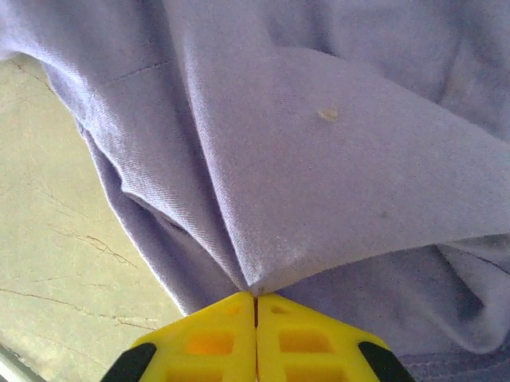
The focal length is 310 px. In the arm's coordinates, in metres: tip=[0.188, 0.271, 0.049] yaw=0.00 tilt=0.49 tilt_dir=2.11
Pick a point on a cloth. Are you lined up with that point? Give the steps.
Cloth: pixel (307, 150)
Spot straight below the gripper: (280, 272)
Gap right in the image ~ 0.014 m
Gap up in the image ~ 0.047 m
Image right, in the arm's axes = (cos(yaw), sin(yaw)) = (cos(0.00), sin(0.00)) = (1.000, 0.000)
Image up, in the arm's axes = (-sin(yaw), cos(yaw)) = (0.000, 1.000)
Move = gap right * image right + gap up * image up = 0.014 * (1.000, 0.000) + 0.047 * (0.000, 1.000) = (0.014, 0.047) m
Goal = tip + move = (0.188, 0.271) + (0.014, 0.047) = (0.202, 0.318) m
Distance to move = sqrt(0.014**2 + 0.047**2) = 0.049 m
Lined up (within 0.02 m)? 0.049 >= 0.02, so no
